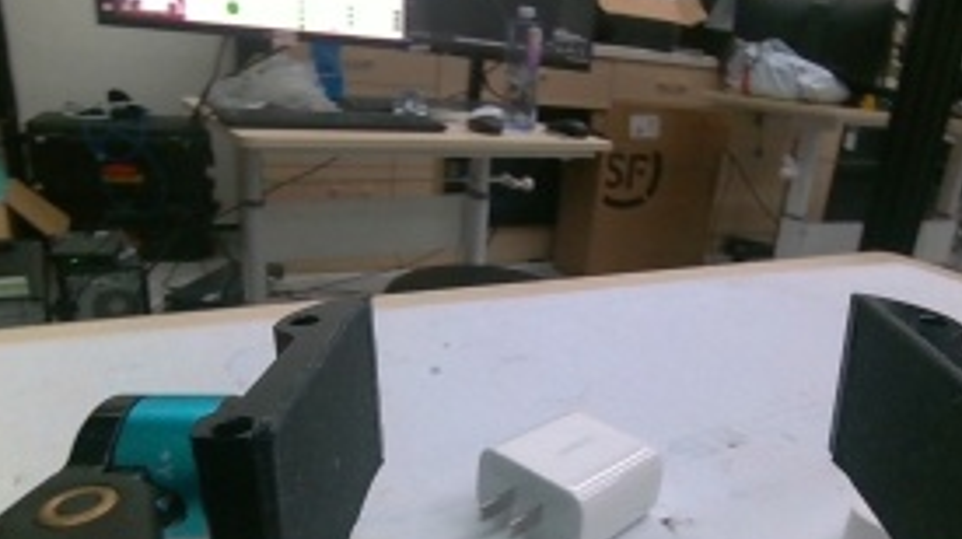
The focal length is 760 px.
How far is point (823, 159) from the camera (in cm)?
241.0
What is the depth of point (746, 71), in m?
2.437
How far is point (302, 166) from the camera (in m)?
2.338
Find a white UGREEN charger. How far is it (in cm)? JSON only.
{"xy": [571, 477], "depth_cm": 25.1}
